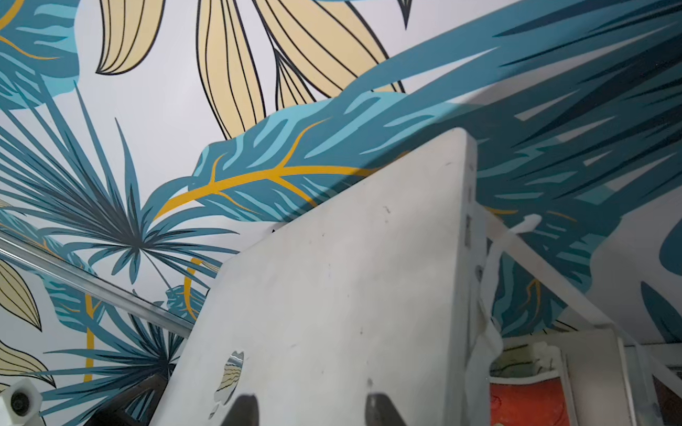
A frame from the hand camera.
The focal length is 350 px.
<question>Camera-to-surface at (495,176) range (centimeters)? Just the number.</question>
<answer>29.3</answer>
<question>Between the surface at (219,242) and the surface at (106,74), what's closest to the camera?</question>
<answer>surface at (106,74)</answer>
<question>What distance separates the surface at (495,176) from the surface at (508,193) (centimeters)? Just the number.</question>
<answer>2.2</answer>
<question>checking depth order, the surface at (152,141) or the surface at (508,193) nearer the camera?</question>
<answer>surface at (508,193)</answer>
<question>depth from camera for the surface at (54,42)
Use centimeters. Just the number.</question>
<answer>29.0</answer>
